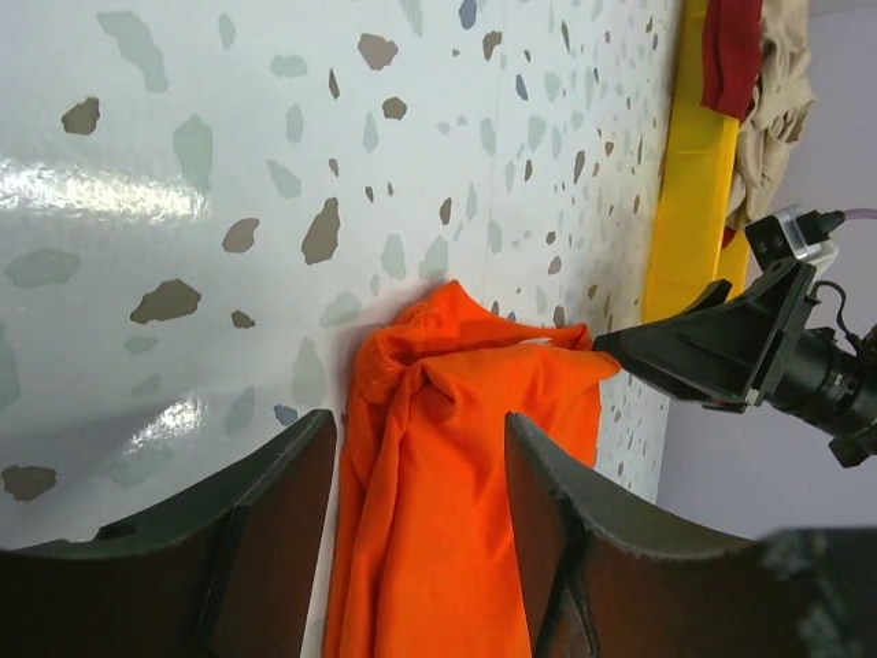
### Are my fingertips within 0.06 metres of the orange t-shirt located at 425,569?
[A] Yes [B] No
B

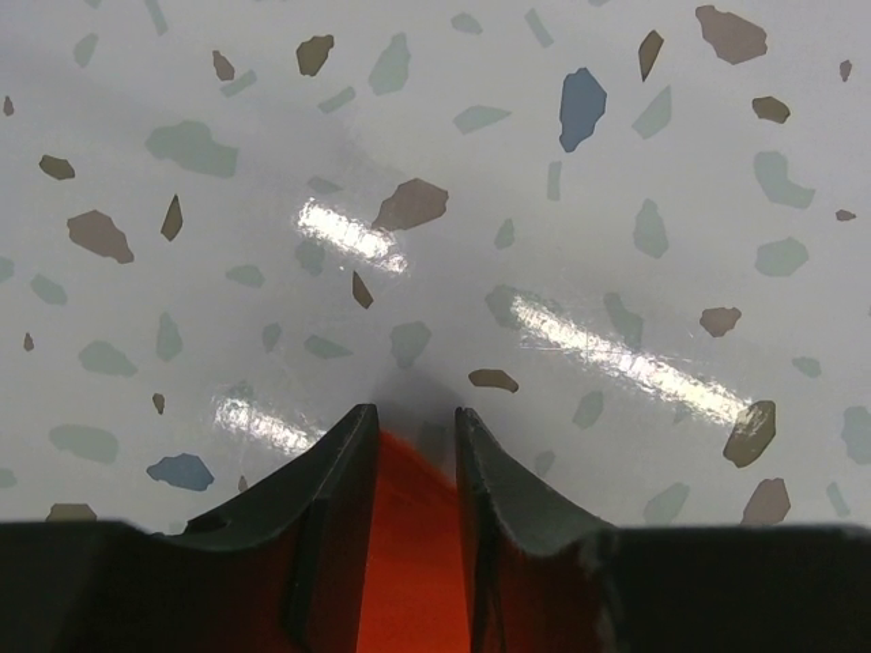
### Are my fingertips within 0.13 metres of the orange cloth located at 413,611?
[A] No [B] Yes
B

